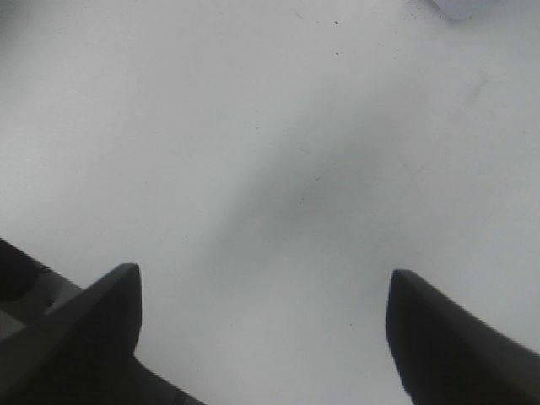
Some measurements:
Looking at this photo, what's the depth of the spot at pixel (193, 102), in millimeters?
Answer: Looks like 282 millimeters.
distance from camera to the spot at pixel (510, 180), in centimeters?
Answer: The spot at pixel (510, 180) sits about 34.1 centimeters away.
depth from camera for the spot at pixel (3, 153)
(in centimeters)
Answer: About 26.5 centimeters from the camera.
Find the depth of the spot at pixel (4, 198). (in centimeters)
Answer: Depth: 27.1 centimeters.
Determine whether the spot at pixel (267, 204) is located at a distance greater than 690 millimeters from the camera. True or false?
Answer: false
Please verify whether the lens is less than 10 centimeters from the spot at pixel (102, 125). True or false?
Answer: false
